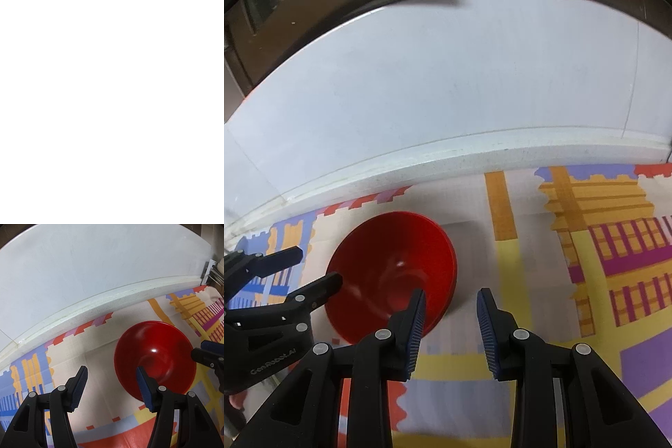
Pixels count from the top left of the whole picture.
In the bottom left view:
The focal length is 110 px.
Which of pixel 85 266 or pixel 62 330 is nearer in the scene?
pixel 85 266

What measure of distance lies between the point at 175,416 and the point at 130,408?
9.2cm

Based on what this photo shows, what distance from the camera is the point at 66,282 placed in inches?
6.37

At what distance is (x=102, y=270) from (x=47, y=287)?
10.6 centimetres

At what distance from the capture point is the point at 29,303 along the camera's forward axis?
0.485ft

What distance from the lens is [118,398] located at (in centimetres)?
15.9

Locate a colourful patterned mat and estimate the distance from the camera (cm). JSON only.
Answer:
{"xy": [96, 351], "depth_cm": 20.5}

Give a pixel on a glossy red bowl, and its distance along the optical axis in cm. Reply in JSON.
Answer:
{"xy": [154, 356], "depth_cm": 17.3}

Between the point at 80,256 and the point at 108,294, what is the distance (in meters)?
0.109

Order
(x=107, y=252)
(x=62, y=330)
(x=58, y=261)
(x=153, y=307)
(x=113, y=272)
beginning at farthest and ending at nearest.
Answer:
1. (x=153, y=307)
2. (x=62, y=330)
3. (x=113, y=272)
4. (x=107, y=252)
5. (x=58, y=261)

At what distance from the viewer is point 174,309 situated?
25.3 cm

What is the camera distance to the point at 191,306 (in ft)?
0.850

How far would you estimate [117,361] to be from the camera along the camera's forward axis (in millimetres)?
133

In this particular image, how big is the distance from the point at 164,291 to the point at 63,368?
333mm

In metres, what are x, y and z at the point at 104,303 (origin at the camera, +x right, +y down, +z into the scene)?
(-0.017, -0.072, 0.226)

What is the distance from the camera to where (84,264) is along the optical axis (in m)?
0.150

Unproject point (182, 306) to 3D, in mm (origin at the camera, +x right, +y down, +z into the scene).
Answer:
(209, -91, 259)

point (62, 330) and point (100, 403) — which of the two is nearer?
point (100, 403)

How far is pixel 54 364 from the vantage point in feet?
0.648
